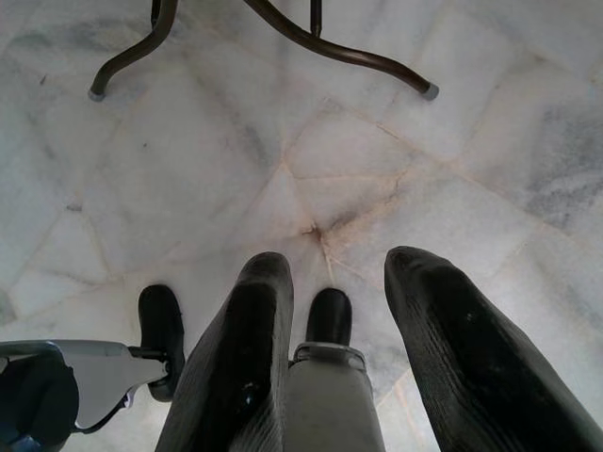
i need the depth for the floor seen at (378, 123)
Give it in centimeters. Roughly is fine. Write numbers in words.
Sixty-eight centimetres.
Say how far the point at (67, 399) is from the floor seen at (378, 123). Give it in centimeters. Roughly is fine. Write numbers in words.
Fifty-nine centimetres.
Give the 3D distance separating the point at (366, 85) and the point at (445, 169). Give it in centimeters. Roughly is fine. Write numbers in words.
Twenty-one centimetres.
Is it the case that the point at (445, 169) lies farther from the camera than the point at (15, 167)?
Nope.
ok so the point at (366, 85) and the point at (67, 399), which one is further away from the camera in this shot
The point at (366, 85).
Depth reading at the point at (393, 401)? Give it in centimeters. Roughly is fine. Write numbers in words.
Sixty-two centimetres.
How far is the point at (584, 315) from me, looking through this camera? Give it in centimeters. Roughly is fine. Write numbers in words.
Sixty-one centimetres.
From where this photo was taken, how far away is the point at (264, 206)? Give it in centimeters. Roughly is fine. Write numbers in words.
Sixty-eight centimetres.
